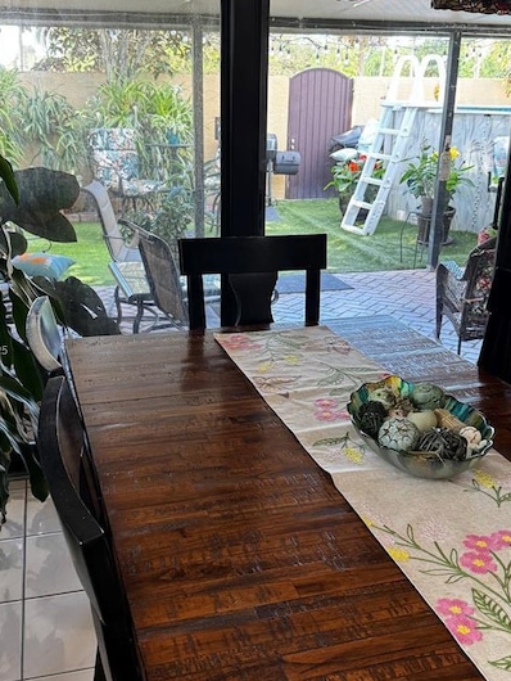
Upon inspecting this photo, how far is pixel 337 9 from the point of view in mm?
2743

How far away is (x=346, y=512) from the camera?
1.21 m

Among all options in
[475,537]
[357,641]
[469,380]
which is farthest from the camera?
[469,380]

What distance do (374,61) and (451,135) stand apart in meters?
0.44

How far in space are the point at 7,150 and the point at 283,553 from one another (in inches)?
78.2

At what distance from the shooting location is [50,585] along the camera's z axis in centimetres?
227

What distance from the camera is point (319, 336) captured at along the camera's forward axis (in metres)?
2.10

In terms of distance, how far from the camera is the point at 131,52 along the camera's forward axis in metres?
2.61

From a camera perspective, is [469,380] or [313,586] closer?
[313,586]

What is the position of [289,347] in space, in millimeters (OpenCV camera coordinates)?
(91, 20, 2004)

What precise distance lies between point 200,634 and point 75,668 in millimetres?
1184

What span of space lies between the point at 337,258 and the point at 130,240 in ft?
2.79

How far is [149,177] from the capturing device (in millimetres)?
2749

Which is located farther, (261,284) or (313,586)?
(261,284)

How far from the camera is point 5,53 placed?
250cm

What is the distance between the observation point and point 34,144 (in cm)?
261

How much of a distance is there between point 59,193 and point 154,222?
0.36 metres

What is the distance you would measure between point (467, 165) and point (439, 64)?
0.41 metres

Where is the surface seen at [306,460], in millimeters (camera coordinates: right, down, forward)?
(94, 224, 1384)

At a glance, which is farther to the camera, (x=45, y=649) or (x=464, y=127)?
(x=464, y=127)

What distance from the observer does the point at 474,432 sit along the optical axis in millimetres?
1356

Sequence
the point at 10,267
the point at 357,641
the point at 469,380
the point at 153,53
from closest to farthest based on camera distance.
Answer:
the point at 357,641 → the point at 469,380 → the point at 10,267 → the point at 153,53

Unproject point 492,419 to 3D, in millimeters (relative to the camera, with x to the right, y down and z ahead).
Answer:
(504, 169, 1586)
